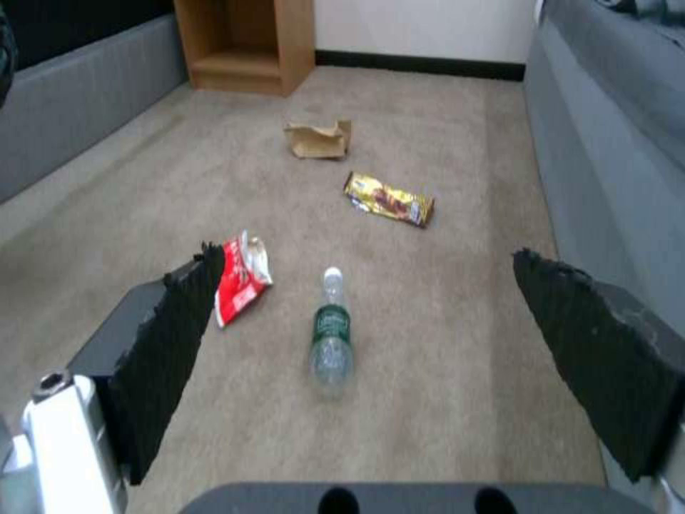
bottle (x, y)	(331, 336)
